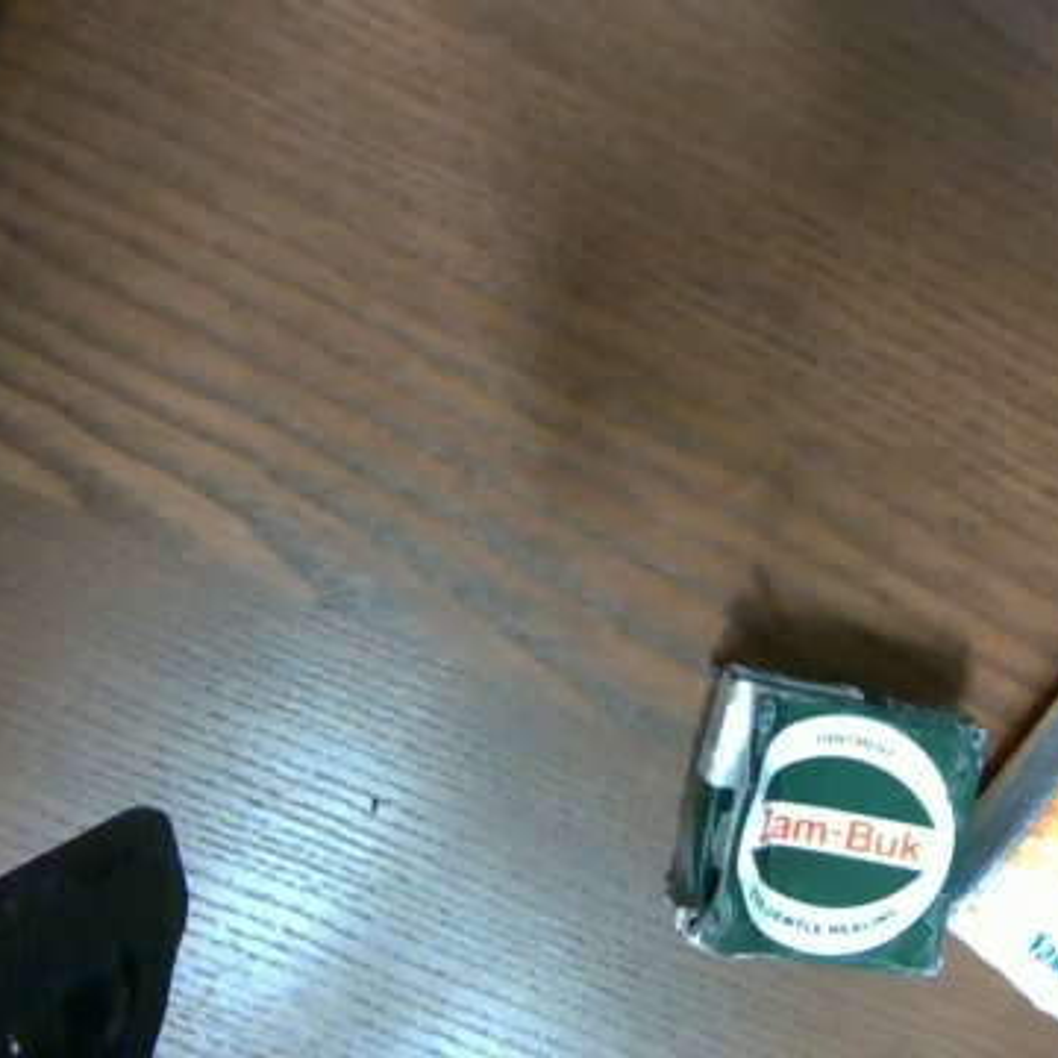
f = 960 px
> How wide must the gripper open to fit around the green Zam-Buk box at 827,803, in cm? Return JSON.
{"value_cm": 6.3}
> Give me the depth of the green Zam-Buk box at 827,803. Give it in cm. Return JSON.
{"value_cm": 21.4}
